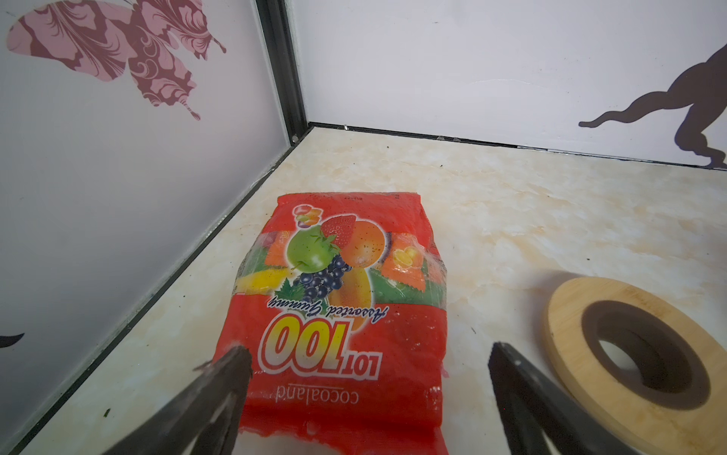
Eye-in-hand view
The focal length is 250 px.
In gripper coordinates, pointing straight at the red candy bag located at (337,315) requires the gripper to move down.
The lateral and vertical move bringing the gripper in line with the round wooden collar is 16 cm to the right and 6 cm down.
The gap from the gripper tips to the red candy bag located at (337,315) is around 7 cm.
